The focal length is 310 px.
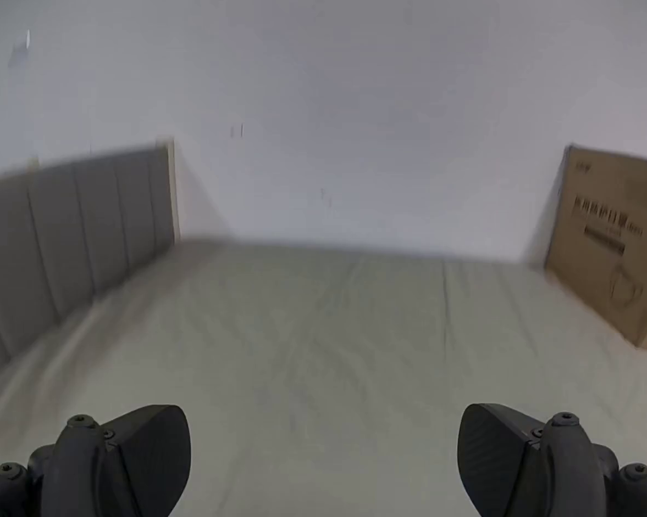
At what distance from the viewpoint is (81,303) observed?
638 millimetres

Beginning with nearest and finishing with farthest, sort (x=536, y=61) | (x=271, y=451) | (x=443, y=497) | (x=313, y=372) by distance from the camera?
(x=443, y=497) < (x=271, y=451) < (x=313, y=372) < (x=536, y=61)

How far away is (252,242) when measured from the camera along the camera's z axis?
3.765ft

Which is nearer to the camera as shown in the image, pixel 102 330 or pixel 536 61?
pixel 102 330

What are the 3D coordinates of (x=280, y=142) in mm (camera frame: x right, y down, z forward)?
(-152, -411, 1047)

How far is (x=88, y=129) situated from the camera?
1.048 m

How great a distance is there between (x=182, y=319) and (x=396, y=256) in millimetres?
731

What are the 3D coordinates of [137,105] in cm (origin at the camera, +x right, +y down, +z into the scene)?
(-74.7, -62.0, 101.0)

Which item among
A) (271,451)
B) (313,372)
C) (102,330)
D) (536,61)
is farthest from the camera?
(536,61)

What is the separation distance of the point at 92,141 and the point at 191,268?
0.843 metres

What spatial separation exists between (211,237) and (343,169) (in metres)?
0.575

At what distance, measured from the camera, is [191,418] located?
0.396 metres

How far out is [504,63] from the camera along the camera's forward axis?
857mm

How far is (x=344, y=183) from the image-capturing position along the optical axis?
1.083 metres

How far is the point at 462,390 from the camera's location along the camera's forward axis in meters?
0.475

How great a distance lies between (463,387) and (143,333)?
2.081 ft

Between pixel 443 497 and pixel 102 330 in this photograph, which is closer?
pixel 443 497

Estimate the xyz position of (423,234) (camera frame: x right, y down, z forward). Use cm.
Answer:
(37.3, -9.2, 112.3)

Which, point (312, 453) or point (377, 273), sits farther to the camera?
point (377, 273)

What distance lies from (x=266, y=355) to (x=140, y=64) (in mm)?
1209

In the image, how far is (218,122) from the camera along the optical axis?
3.385ft

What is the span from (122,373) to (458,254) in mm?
1140

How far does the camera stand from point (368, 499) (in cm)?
29.9
